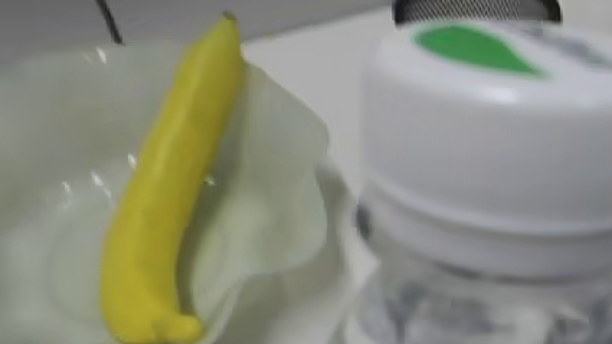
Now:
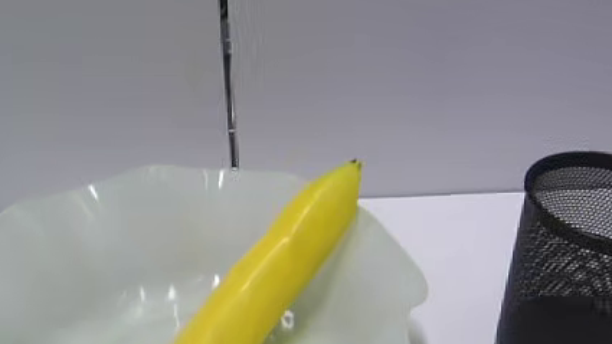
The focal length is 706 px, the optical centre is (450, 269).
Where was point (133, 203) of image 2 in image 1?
[27, 100]
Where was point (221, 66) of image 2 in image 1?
out of view
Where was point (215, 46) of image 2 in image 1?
out of view
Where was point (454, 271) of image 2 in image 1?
[358, 104]
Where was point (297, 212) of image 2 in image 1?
[188, 81]
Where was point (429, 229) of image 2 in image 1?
[327, 64]
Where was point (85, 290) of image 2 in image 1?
[11, 193]
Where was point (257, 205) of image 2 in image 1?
[148, 78]
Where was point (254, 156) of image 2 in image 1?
[132, 20]
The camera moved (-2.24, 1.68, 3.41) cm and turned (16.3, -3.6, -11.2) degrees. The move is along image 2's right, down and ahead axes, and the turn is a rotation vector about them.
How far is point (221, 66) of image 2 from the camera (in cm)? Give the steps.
In image 1: out of view, so can't triangulate
Depth ≈ 41.9 cm
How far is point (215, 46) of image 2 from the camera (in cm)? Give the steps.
In image 1: out of view, so can't triangulate
Depth ≈ 41.0 cm
